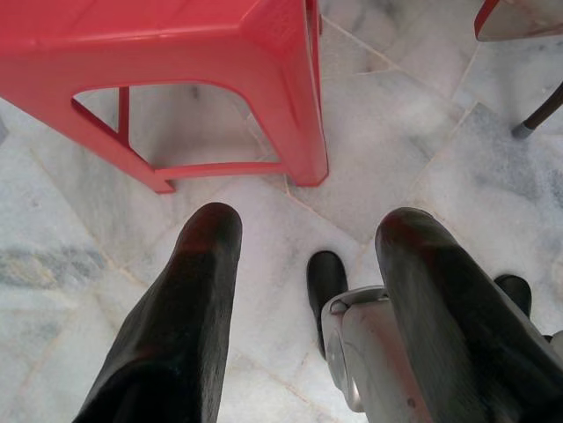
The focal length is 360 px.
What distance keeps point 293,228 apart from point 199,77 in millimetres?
419

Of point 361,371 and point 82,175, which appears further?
point 82,175

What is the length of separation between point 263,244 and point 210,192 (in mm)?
141

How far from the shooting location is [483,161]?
0.65m

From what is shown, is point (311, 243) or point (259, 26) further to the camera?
point (311, 243)

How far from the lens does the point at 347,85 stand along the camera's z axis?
2.212 ft

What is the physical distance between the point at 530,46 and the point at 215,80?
2.181 ft

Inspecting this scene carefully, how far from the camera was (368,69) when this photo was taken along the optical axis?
26.52 inches

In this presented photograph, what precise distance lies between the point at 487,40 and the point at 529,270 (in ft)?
1.39

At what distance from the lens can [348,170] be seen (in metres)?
0.66

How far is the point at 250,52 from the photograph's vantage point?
24.4 centimetres

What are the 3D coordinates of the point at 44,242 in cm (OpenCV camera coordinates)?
(-47.5, 6.0, 70.0)

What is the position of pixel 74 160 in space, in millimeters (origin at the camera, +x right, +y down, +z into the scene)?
(-418, -102, 705)

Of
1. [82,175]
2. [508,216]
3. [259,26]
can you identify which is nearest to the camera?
[259,26]

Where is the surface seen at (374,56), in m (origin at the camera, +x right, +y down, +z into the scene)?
(0.171, -0.295, 0.674)

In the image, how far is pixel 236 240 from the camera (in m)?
0.10

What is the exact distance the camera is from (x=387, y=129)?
66.3 centimetres

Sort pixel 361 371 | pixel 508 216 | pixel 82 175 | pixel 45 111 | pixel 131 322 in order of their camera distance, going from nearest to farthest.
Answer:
pixel 131 322 → pixel 361 371 → pixel 45 111 → pixel 508 216 → pixel 82 175

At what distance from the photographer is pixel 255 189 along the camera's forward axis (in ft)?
2.20

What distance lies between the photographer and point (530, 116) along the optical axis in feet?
1.98

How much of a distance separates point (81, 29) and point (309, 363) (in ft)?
1.94

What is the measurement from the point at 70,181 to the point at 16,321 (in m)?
0.29

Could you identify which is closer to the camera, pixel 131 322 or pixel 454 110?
pixel 131 322
